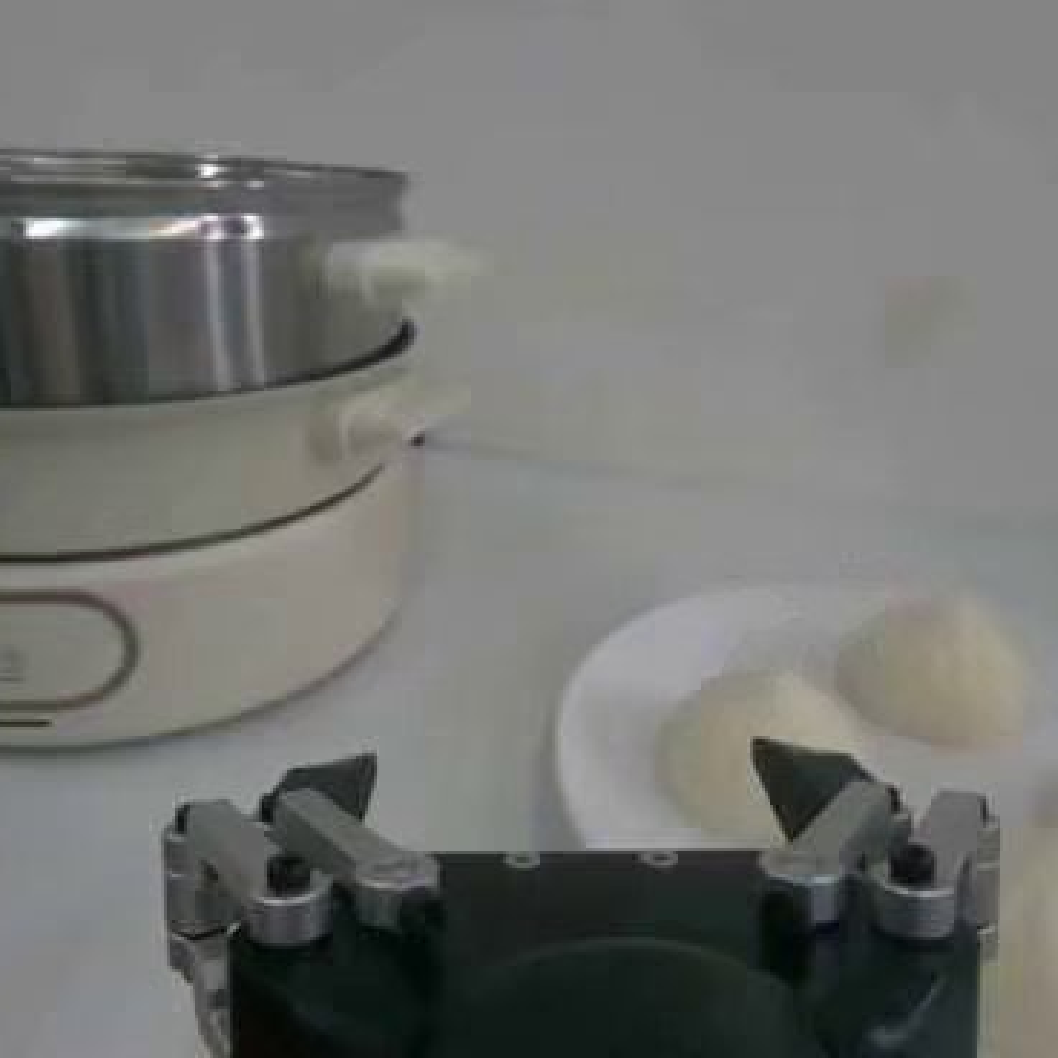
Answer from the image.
### How about the baozi, does it exceed 20 cm across? (Y/N)
N

### Depth of the baozi from the viewer? Answer in a sentence.
The distance from the camera to the baozi comes out to 43.7 cm.

